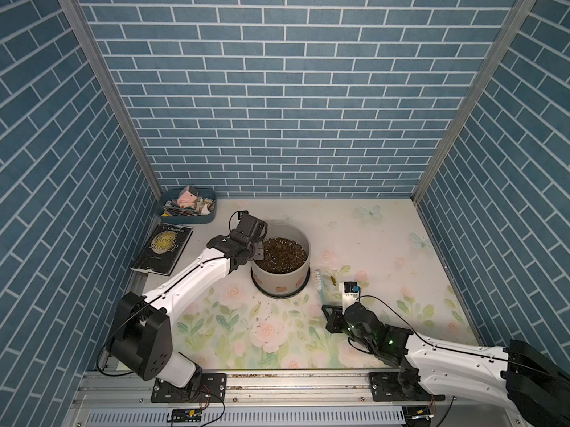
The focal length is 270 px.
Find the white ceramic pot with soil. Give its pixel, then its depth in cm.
(285, 268), 88.5 cm
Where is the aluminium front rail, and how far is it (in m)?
(305, 401), 0.741 m
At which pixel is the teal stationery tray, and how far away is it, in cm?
(176, 207), 114.8 cm
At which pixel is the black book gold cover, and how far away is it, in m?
(161, 253), 1.019 m
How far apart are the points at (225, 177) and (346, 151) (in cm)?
52.7
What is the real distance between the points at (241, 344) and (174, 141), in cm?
78.3
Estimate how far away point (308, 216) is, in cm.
116.2
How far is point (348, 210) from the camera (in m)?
1.199
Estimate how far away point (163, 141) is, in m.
1.046
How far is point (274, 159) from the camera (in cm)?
110.4
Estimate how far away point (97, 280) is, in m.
0.826
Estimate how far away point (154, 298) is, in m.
0.456
